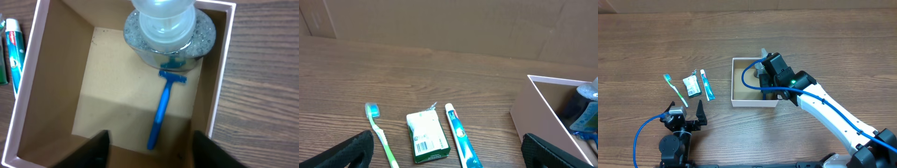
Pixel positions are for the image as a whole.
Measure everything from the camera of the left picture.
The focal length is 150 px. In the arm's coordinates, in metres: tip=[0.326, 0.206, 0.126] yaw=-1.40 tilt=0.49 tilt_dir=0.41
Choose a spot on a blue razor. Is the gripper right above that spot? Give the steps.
Blue razor: pixel (162, 109)
Where the gripper would land: (159, 112)
Offset right in the image ≈ 0.005 m
Offset up in the image ≈ 0.003 m
Image right, in the arm's axes = (cos(yaw), sin(yaw)) = (cos(-1.40), sin(-1.40)) = (0.170, -0.985)
Image up, in the arm's axes = (-sin(yaw), cos(yaw)) = (0.985, 0.170)
Move = offset right * image right + offset up * image up = 0.005 * (0.170, -0.985) + 0.003 * (0.985, 0.170) = (0.004, -0.004) m
Target = tip + move = (0.326, 0.206) + (0.004, -0.004) = (0.330, 0.202) m
Length of the move = sqrt(0.004^2 + (-0.004)^2) = 0.006 m
Lined up (within 0.02 m)? 0.006 < 0.02, so yes
